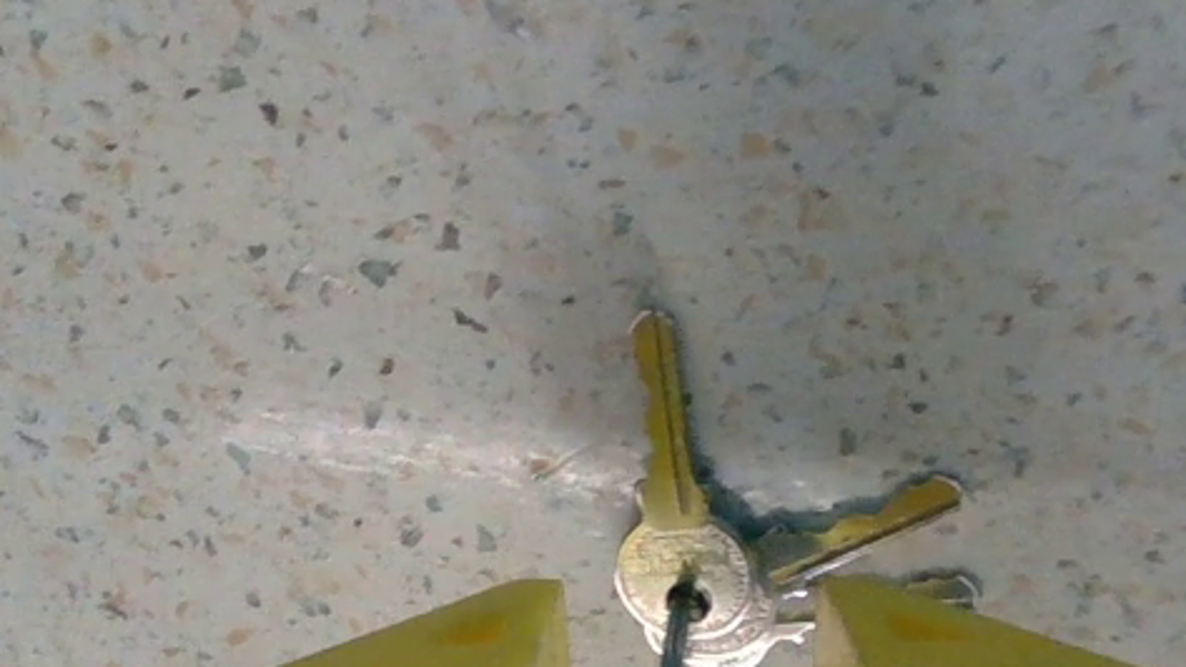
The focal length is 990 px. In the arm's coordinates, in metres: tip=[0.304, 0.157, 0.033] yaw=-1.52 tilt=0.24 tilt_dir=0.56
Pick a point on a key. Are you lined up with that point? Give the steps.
Key: at (668, 430)
Spot straight below the gripper: (712, 508)
Error right in the image ≈ -0.004 m
Error up in the image ≈ 0.010 m
Image right, in the arm's axes = (cos(yaw), sin(yaw)) = (cos(-1.52), sin(-1.52)) = (0.051, -0.999)
Image up, in the arm's axes = (-sin(yaw), cos(yaw)) = (0.999, 0.051)
Move = error right × image right + error up × image up = -0.004 × (0.051, -0.999) + 0.010 × (0.999, 0.051) = (0.010, 0.005) m
Goal = tip + move = (0.304, 0.157) + (0.010, 0.005) = (0.314, 0.162) m
Length of the move = √(0.010² + 0.005²) = 0.011 m
Lined up (within 0.02 m)? 0.011 < 0.02, so yes
